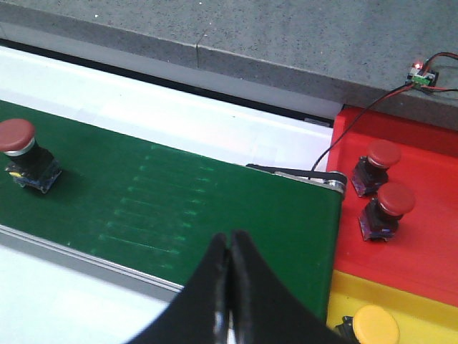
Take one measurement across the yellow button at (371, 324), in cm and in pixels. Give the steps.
Physical size ≈ 3.5 cm
Opposite edges: (353, 324), (396, 324)
Size in the image = 396 − 353 = 43 px
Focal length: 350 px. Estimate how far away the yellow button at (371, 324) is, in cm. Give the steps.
Distance from the camera = focal length × physical size / size in the image = 350 × 3.5 / 43 = 28.5 cm
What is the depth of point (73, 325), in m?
0.359
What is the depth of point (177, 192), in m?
0.375
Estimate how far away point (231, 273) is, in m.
0.090
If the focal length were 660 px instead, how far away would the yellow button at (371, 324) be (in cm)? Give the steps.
Distance from the camera = focal length × physical size / size in the image = 660 × 3.5 / 43 = 53.7 cm
